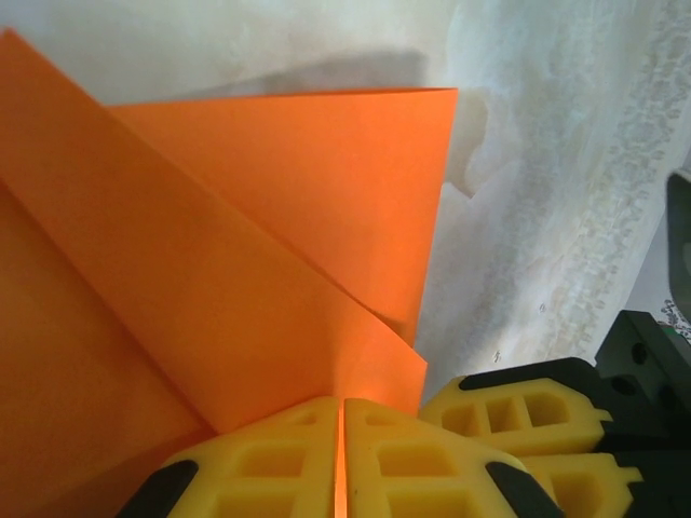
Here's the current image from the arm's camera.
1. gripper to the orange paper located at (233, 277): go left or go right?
Left.
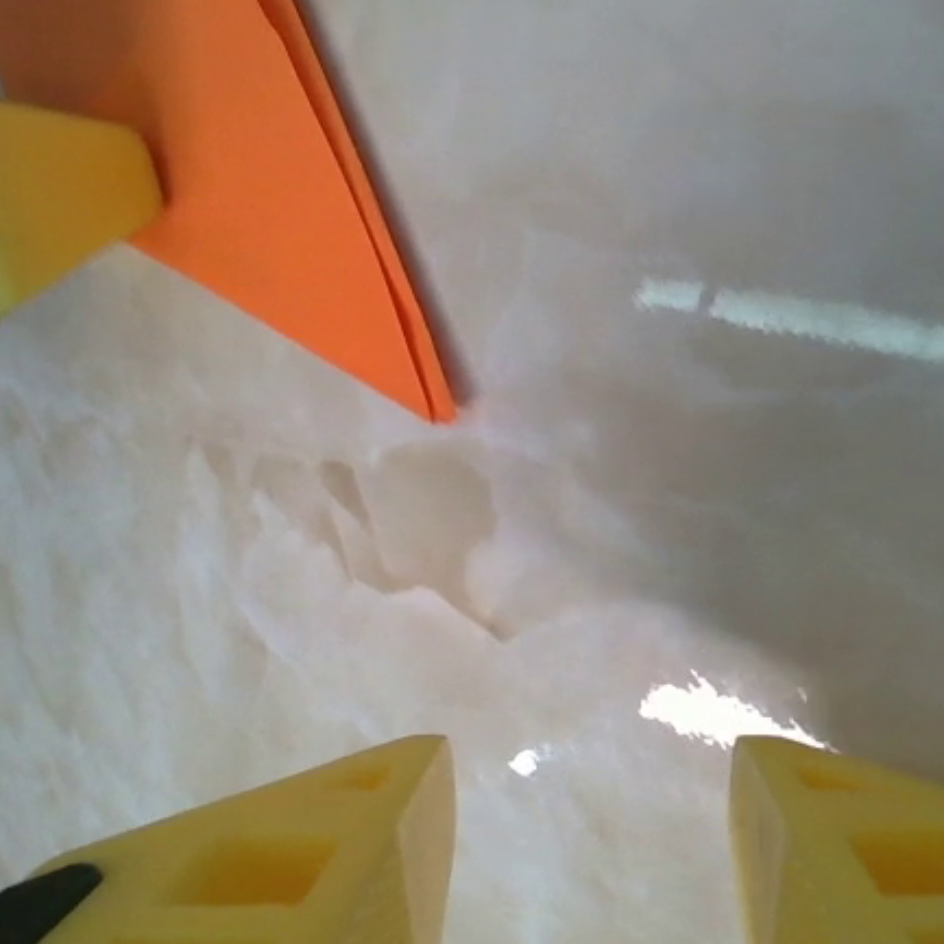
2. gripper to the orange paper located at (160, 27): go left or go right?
Left.
